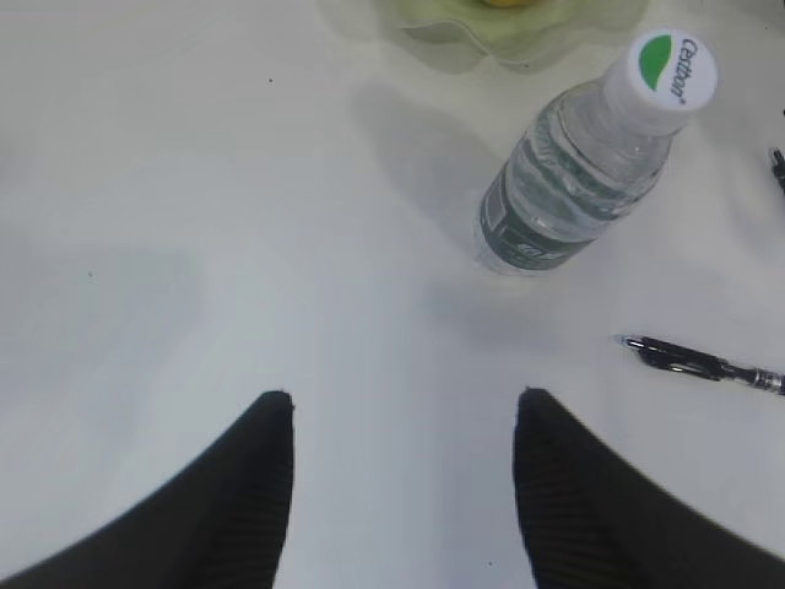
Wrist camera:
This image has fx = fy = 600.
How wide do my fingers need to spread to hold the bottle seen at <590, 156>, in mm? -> I'd say 53 mm.
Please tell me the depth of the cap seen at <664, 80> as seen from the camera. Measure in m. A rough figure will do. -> Approximately 0.19 m.
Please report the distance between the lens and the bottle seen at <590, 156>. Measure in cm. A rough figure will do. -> Looks like 23 cm.
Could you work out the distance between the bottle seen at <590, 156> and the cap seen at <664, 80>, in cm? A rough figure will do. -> ~4 cm
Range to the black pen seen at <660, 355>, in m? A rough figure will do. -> The camera is 0.35 m from the black pen seen at <660, 355>.
